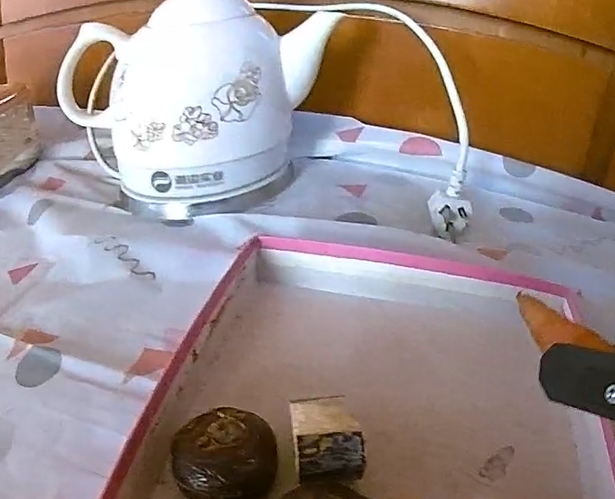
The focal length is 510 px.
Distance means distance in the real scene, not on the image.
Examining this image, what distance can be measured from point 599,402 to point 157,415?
0.527 feet

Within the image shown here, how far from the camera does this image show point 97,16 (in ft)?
1.74

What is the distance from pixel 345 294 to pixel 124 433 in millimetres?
146

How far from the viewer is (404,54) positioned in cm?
45.3

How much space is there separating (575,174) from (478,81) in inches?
5.18

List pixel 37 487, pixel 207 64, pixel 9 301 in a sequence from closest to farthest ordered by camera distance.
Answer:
pixel 37 487
pixel 9 301
pixel 207 64

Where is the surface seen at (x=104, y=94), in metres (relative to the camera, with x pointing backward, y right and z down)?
(-0.526, -0.233, -0.186)

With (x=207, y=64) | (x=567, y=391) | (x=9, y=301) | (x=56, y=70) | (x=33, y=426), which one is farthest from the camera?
(x=56, y=70)

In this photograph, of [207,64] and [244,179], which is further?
[244,179]

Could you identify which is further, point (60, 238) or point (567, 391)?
point (60, 238)

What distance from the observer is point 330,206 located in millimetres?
397

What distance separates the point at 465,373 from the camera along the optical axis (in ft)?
0.78

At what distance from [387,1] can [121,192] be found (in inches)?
11.47

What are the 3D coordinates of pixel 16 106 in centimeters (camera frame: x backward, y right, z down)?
(-47.2, -31.9, -17.5)

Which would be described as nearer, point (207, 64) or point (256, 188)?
point (207, 64)

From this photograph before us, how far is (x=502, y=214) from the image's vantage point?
1.333 ft

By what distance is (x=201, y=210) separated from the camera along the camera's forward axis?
0.39m

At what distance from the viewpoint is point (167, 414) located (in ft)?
0.64

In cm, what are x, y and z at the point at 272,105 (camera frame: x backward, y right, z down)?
(-37.5, -2.9, -11.1)

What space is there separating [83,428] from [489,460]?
189 mm

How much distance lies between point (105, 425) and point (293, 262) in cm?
13.9

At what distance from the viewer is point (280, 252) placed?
295 millimetres

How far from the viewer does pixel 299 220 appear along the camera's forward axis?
0.34 metres
